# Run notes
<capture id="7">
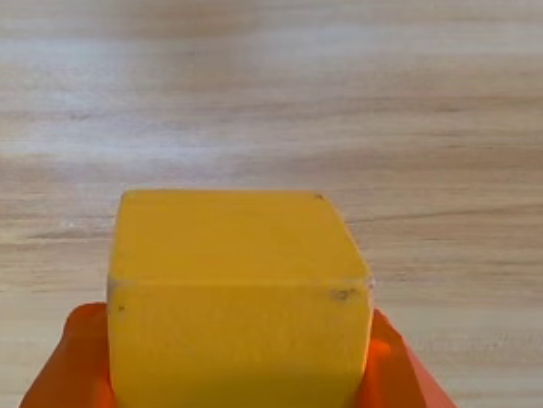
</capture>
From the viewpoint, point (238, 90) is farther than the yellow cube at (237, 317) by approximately 122 millimetres.
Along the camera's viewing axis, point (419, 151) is 249 millimetres out.
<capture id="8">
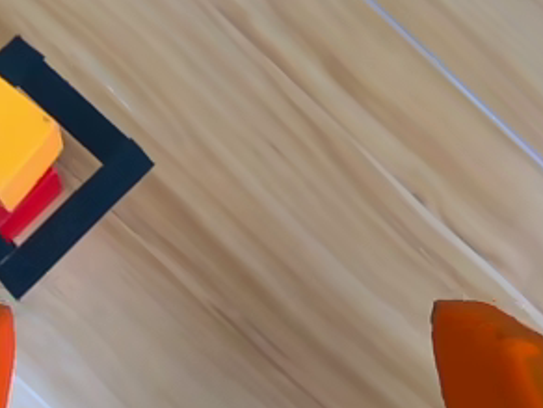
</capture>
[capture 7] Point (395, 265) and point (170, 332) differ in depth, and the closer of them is point (170, 332).
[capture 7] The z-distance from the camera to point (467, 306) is 277 millimetres.
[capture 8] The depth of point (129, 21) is 407 millimetres.
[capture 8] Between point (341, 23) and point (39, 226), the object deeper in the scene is point (341, 23).
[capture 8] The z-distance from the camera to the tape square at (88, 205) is 381 millimetres.
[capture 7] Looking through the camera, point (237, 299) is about 110 millimetres away.
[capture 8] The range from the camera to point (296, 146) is 410 millimetres.
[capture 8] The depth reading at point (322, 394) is 383 millimetres.
